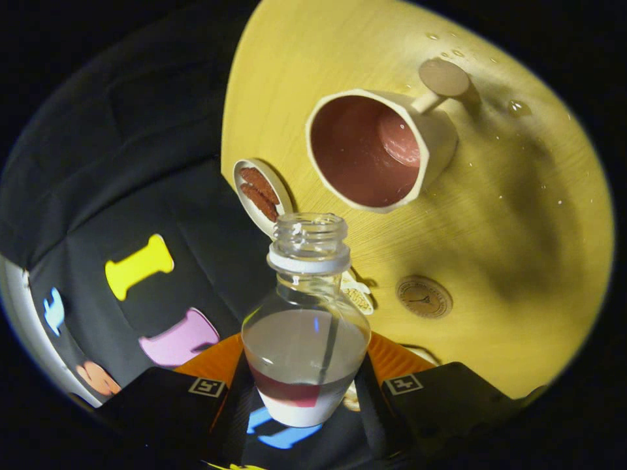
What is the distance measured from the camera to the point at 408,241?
0.799 ft

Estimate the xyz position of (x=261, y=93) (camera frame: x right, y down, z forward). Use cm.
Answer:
(-8.0, -26.1, 26.3)

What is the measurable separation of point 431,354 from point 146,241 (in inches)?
36.72

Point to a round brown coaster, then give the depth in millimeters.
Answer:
[424, 296], 267 millimeters

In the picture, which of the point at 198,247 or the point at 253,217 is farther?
the point at 198,247

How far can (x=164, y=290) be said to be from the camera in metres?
0.55

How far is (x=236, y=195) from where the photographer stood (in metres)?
0.77

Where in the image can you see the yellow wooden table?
(523, 260)

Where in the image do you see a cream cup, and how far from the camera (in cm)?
(380, 147), 16.6 cm

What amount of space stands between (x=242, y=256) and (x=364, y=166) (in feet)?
1.95

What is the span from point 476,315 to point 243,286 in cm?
60.5

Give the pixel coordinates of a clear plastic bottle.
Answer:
(305, 326)

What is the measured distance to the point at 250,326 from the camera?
0.302 ft

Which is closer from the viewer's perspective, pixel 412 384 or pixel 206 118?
pixel 412 384

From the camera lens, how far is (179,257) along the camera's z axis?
61.1 cm

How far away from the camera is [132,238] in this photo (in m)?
0.59

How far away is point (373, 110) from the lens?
0.427ft

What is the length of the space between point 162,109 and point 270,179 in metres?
0.73

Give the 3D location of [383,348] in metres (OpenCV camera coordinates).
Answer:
(0.041, 0.074, 0.101)

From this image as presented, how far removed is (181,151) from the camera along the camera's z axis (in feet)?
2.42

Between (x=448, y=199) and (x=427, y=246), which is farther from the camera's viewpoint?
(x=427, y=246)

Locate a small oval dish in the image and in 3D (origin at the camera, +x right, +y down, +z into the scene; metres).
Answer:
(261,195), at (-0.109, -0.097, 0.438)
